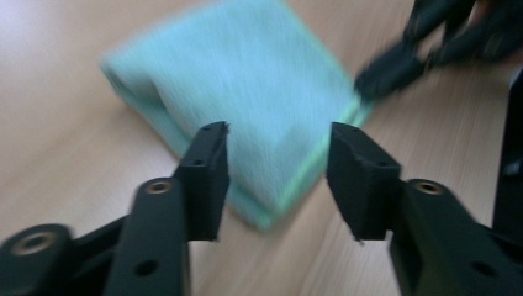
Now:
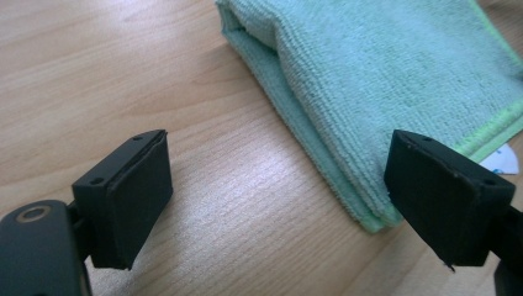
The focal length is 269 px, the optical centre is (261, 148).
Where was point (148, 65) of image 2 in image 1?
out of view
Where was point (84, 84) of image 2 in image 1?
out of view
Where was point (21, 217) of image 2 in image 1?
on the gripper
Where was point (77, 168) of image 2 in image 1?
out of view
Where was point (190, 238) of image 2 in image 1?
out of view
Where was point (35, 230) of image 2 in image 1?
on the gripper
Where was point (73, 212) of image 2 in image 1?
on the gripper
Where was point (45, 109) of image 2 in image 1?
out of view
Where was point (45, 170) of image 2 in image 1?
out of view
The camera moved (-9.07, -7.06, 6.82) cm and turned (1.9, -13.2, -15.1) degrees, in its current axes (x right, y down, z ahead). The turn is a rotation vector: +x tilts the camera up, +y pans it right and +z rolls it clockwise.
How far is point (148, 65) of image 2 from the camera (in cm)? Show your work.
In image 1: out of view, so can't triangulate
Estimated depth: about 12.8 cm
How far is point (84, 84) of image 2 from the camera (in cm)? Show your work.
In image 1: out of view, so can't triangulate
Estimated depth: about 12.0 cm
